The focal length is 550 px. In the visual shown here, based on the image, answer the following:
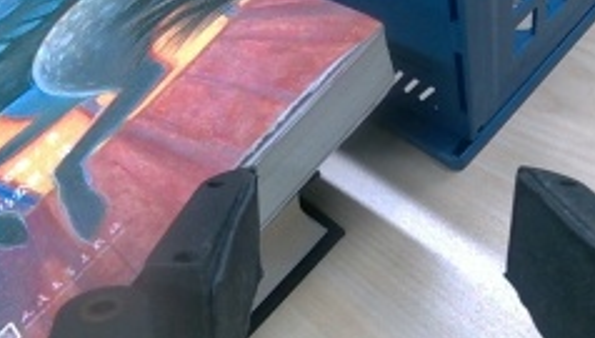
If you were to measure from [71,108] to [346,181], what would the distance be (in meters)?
0.089

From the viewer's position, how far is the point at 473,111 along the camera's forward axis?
15.8cm

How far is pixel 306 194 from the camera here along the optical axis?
0.189m

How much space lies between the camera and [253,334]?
0.166m

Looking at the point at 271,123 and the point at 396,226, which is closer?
the point at 271,123

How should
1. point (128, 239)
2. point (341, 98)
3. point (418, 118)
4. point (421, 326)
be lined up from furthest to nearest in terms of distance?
point (418, 118)
point (421, 326)
point (341, 98)
point (128, 239)

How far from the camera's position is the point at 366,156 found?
7.48 inches

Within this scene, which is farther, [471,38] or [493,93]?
[493,93]

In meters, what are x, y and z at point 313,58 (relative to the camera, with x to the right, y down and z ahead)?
(0.004, -0.024, 0.119)

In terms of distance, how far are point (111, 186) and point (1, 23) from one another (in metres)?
0.085

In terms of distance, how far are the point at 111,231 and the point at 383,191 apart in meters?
0.100

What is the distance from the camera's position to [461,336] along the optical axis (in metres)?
0.147

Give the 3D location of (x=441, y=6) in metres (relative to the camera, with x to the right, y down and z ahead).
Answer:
(0.036, -0.040, 0.133)

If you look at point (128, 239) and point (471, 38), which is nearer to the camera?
point (128, 239)

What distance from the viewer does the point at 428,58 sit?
0.154m

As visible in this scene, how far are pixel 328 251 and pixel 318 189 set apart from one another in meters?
0.025

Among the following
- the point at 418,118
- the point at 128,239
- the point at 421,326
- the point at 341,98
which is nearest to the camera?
the point at 128,239

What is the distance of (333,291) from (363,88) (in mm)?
70

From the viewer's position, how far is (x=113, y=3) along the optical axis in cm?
15.6

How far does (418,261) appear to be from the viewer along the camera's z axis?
0.163m

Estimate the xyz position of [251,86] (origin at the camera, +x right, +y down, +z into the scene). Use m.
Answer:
(-0.010, -0.018, 0.121)

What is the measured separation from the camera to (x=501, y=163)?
172mm
